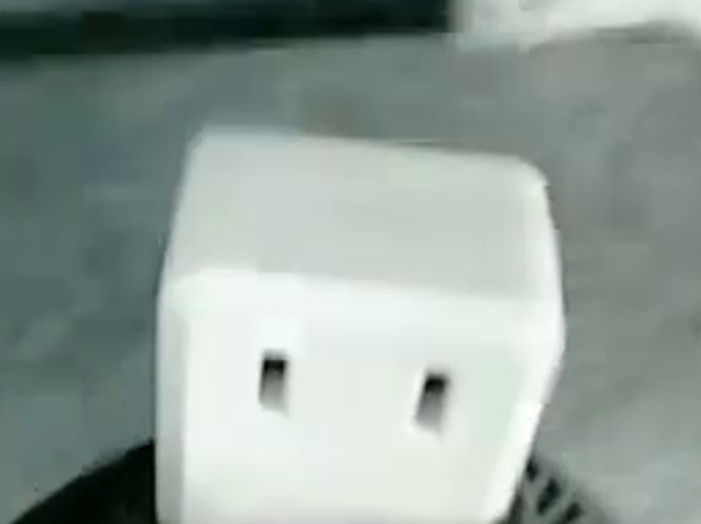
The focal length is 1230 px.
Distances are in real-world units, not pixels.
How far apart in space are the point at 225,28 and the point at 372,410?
0.038 m

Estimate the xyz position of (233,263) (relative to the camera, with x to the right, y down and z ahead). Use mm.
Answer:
(-10, 0, 101)

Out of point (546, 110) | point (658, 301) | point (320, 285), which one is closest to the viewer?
point (320, 285)

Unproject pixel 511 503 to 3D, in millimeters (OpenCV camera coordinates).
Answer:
(16, 24, 121)

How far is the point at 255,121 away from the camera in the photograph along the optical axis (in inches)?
4.86

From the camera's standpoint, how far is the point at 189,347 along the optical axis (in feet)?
0.342

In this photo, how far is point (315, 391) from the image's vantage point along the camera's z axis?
0.354 feet

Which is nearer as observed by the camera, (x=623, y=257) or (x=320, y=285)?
(x=320, y=285)

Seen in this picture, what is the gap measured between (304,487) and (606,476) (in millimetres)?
70

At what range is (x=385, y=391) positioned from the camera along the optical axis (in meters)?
0.108

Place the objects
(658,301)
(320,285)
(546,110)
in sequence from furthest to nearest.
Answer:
(658,301)
(546,110)
(320,285)

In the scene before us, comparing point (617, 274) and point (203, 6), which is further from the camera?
point (617, 274)

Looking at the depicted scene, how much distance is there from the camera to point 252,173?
0.357ft

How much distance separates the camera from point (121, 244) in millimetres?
128

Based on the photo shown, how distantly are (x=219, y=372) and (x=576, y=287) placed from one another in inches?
2.28

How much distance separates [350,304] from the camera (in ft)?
0.335

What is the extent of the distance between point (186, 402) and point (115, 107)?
30mm

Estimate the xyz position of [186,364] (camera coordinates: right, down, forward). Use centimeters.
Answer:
(-1.4, 0.9, 10.5)

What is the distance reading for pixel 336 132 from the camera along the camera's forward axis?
12.7cm

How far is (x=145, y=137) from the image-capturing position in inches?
4.76

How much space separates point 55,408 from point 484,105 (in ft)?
0.191

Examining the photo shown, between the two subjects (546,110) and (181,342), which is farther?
(546,110)

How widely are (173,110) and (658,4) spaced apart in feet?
0.158
